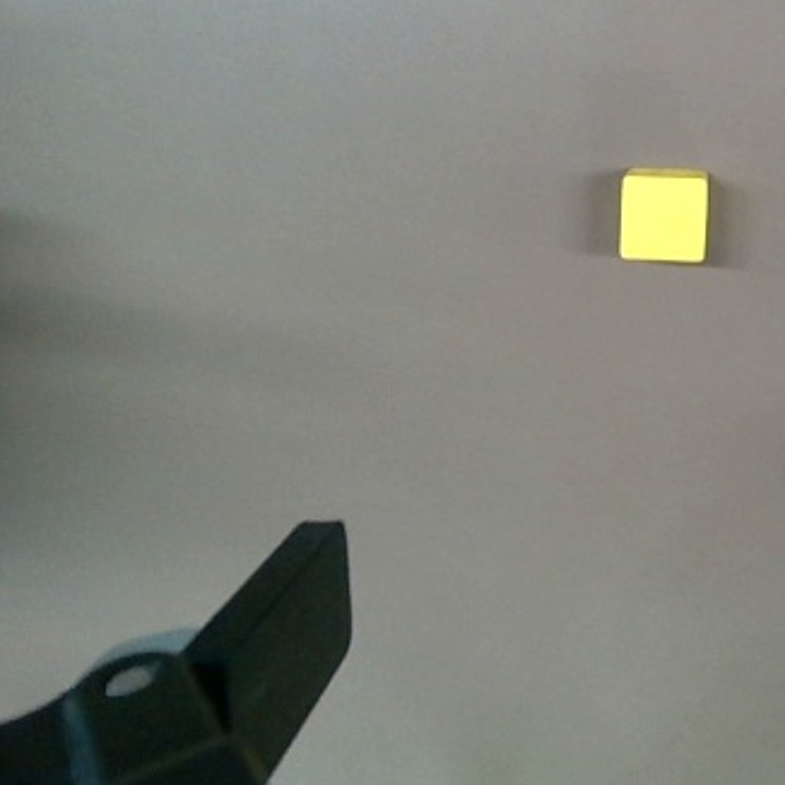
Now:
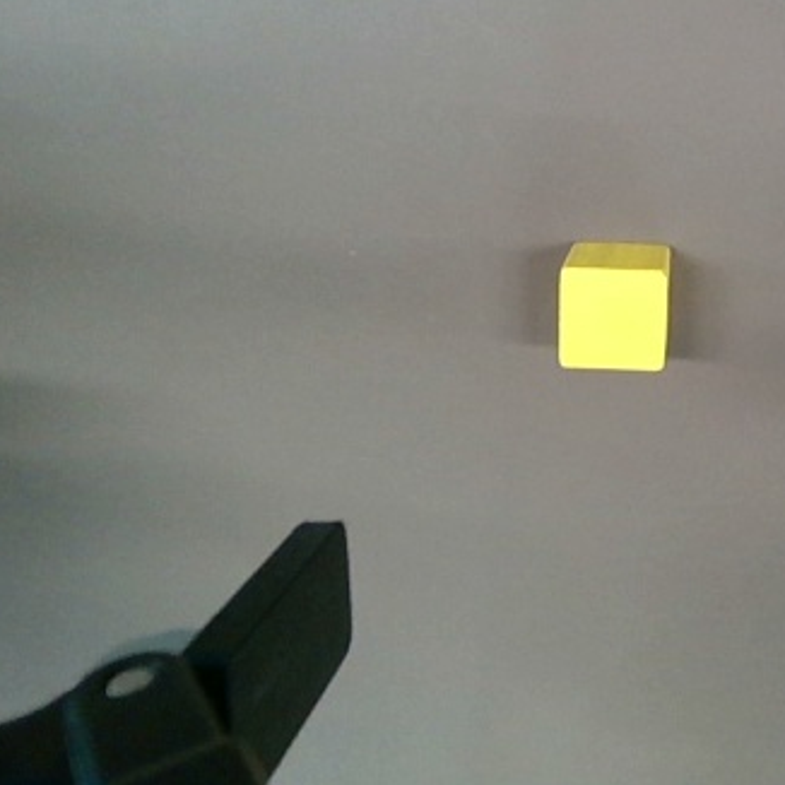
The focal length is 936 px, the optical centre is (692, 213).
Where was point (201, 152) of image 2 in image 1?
[331, 95]
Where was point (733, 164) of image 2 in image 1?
[757, 105]
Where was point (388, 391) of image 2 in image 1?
[473, 295]
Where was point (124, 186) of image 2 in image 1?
[267, 122]
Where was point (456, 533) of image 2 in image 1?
[524, 420]
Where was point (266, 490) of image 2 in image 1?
[366, 381]
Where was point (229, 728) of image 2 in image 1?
on the gripper
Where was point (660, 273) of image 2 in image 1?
[702, 181]
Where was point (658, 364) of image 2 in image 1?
[700, 256]
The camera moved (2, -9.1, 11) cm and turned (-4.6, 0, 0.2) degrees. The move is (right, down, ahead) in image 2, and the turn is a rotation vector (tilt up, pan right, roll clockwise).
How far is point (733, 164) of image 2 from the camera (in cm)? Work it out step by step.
Match in image 1: (757, 105)
Lens distortion: small
With the camera's turn undone = (757, 105) rotated by (4.6, 0, -0.2) degrees = (757, 28)
Disparity in y = 28 − 164 = -136 px
Pixels from centre = 28 − 213 = -185 px
Depth = (focal length × move down − pixels from centre × move ahead) ÷ disparity = (936 × (-9.1) − (-185) × 11) ÷ (-136) = (-8517.6 − (-2035)) ÷ (-136) = -6482.6 ÷ (-136) = 47.7 cm
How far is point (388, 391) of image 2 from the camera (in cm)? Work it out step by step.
Match in image 1: (473, 295)
Lens distortion: small
With the camera's turn undone = (473, 295) rotated by (4.6, 0, -0.2) degrees = (474, 220)
Disparity in y = 220 − 391 = -171 px
Pixels from centre = 220 − 213 = 7 px
Depth = (focal length × move down − pixels from centre × move ahead) ÷ disparity = (936 × (-9.1) − 7 × 11) ÷ (-171) = (-8517.6 − 77) ÷ (-171) = -8594.6 ÷ (-171) = 50.3 cm
